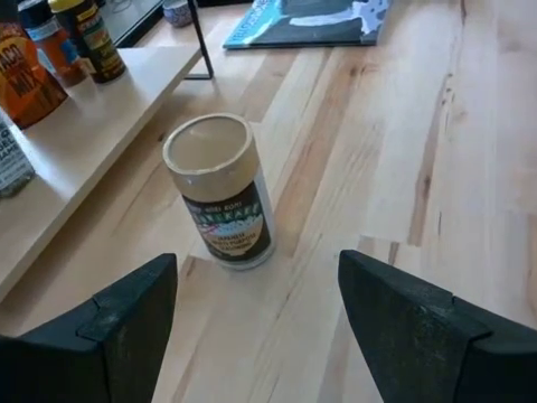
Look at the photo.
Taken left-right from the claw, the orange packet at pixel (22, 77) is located 0.25 meters left.
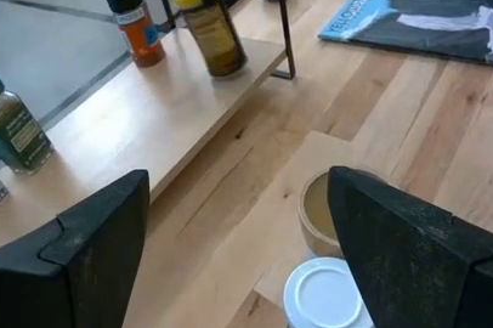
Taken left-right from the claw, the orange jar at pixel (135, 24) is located 0.09 meters left.
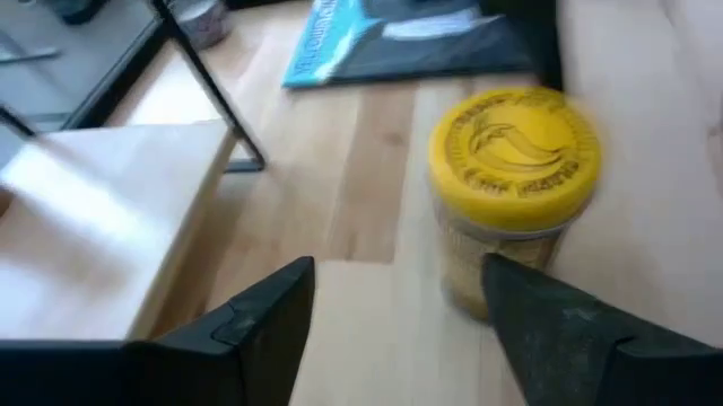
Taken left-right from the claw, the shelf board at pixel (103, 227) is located 0.17 meters left.
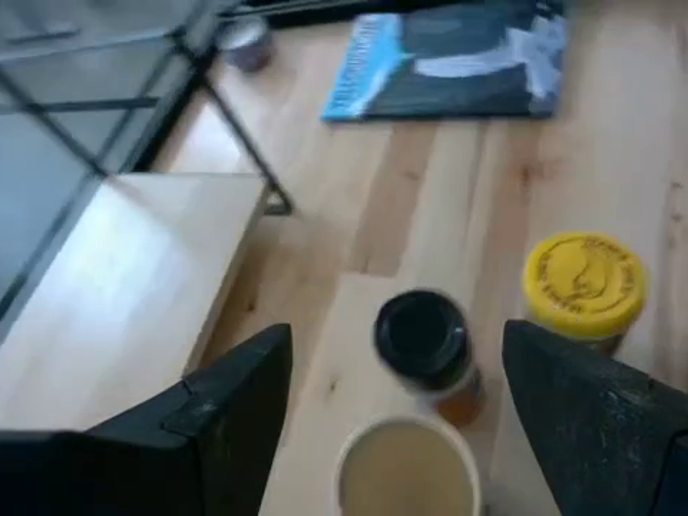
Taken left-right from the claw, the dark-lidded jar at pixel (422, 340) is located 0.02 meters right.
